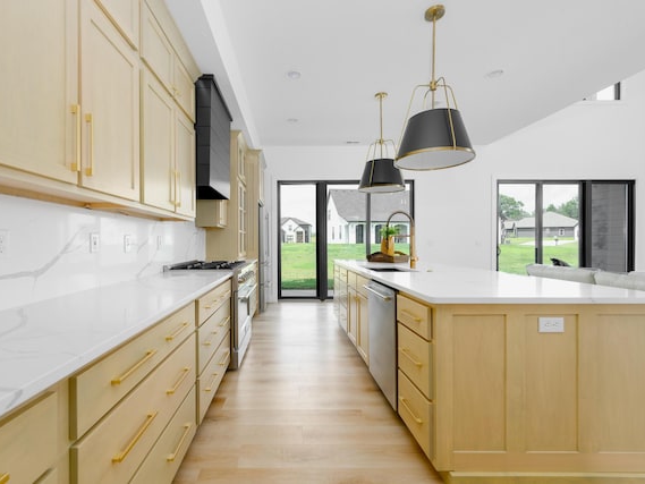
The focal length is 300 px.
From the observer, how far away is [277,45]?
8.79 ft

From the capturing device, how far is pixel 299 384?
240 cm

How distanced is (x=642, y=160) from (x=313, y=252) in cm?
646

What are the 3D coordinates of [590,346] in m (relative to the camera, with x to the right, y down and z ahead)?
(1.22, 0.47, 1.40)

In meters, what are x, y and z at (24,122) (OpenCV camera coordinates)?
(-0.89, -0.36, 0.91)

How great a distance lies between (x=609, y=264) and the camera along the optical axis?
5.96 m

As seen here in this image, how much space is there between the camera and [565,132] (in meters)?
5.87

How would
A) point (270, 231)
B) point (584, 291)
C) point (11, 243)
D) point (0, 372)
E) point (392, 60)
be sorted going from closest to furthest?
point (0, 372), point (11, 243), point (584, 291), point (392, 60), point (270, 231)

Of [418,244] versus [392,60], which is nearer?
[392,60]

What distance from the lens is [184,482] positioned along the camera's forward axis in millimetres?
1422

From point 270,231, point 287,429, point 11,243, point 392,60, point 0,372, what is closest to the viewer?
point 0,372

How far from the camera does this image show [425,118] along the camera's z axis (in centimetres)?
195

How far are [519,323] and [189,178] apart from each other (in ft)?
8.00

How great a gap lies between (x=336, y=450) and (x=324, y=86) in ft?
11.0

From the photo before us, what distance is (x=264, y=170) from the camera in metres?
5.70

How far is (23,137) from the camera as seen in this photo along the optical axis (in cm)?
90

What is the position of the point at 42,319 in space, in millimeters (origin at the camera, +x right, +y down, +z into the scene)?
(-931, 256, 1004)

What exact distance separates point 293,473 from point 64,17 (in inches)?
83.7

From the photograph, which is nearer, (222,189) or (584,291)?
(584,291)

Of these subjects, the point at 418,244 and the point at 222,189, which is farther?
the point at 418,244

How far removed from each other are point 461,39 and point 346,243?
3.83m

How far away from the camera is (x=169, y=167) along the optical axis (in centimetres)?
208

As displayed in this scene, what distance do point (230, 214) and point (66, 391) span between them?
324cm
